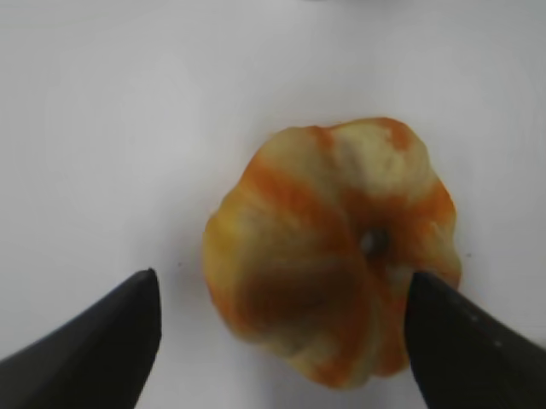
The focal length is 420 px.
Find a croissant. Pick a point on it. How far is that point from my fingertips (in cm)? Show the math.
Where the fingertips would meet: at (283, 305), depth ≈ 12.0 cm
Croissant: at (333, 250), depth ≈ 13.5 cm
Ahead = object depth - fingertip depth = 13.5 - 12.0 = 1.5 cm
Right of the fingertips ≈ 1.6 cm
Down from the fingertips ≈ -1.4 cm
Straight-line distance = sqrt(ahead^2 + right^2 + down^2) = sqrt(1.5^2 + 1.6^2 + (-1.4)^2) = 2.6 cm
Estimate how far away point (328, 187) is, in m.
0.141
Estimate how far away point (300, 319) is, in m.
0.135
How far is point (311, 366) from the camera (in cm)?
14.1
